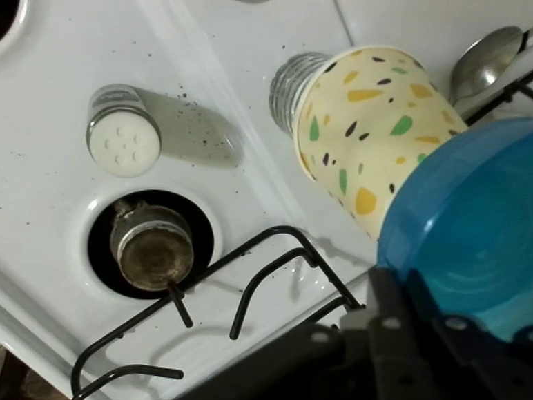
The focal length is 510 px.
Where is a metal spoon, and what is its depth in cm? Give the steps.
Location: (487, 57)
Edges: (468, 48), (498, 77)
Span in the image = sqrt((498 - 468)**2 + (77 - 48)**2) = 42 px
Real span ~ 3.3 cm
Depth = focal length * real span / span in the image = 510 * 3.3 / 42 = 40.1 cm
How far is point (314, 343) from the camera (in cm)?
11.7
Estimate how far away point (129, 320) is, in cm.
44.4
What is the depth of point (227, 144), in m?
0.404
